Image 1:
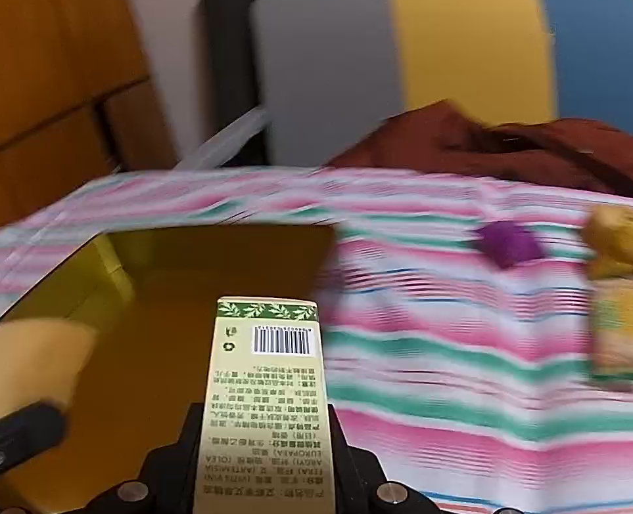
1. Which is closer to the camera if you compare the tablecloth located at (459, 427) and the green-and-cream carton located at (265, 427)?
the green-and-cream carton
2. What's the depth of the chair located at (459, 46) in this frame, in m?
0.841 m
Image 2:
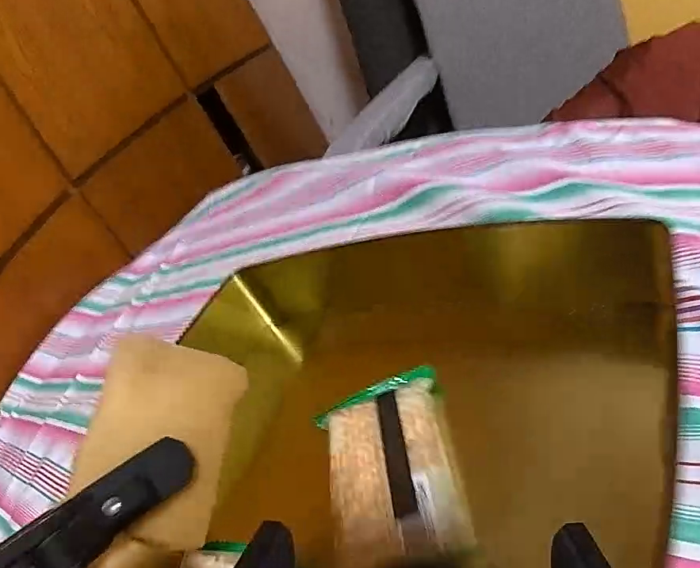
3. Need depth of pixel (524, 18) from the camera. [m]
0.770 m
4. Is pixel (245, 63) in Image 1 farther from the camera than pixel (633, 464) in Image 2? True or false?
true
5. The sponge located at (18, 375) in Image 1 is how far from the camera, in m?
0.140 m
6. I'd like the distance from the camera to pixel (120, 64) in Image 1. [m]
1.138 m
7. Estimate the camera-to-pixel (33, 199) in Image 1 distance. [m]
0.838 m
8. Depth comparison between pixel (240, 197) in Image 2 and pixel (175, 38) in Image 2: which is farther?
pixel (175, 38) in Image 2
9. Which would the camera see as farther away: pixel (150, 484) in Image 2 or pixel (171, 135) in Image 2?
pixel (171, 135) in Image 2
